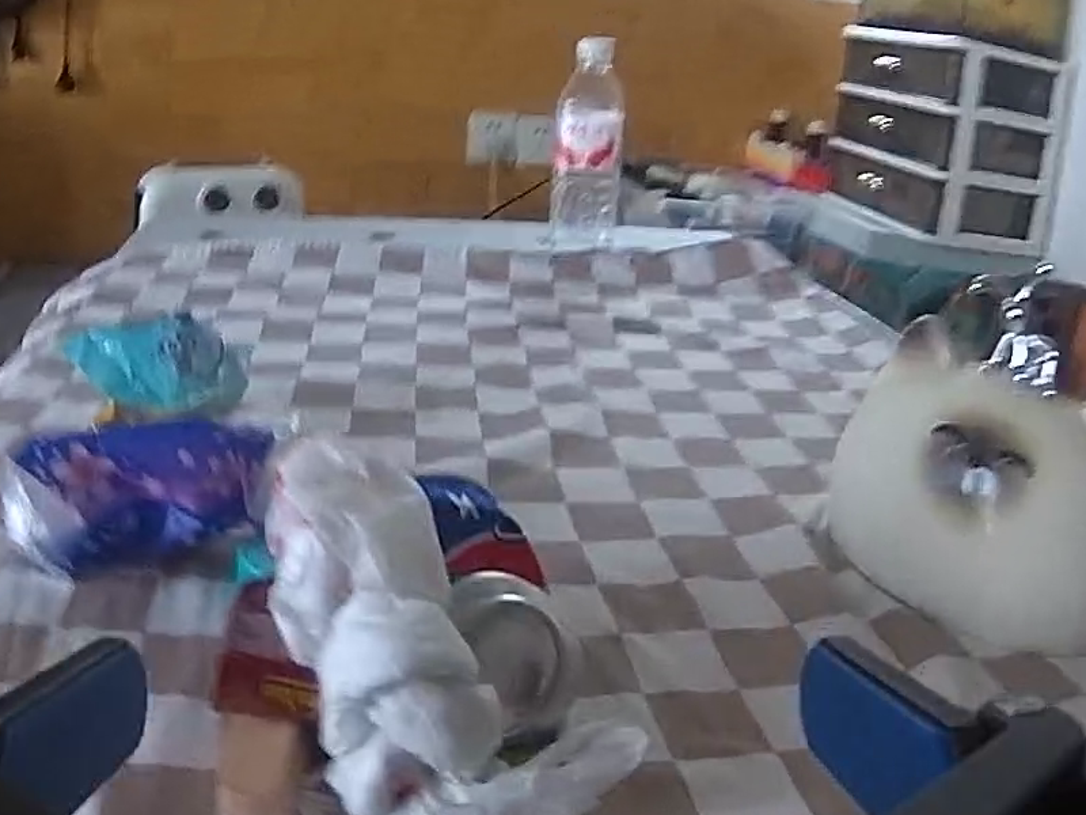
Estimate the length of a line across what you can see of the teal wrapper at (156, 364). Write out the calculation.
Real span: about 9.5 cm
Opposite edges: (72, 364), (245, 364)
Apparent span = 245 - 72 = 173 px
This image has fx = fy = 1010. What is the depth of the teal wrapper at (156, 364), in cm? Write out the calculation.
Depth = focal length * real span / apparent span = 1010 * 9.5 / 173 = 55.5 cm
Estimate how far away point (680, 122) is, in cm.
171.6
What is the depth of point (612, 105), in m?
0.88
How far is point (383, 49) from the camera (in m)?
1.61
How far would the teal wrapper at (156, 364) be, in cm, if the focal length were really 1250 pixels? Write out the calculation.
Depth = focal length * real span / apparent span = 1250 * 9.5 / 173 = 68.6 cm
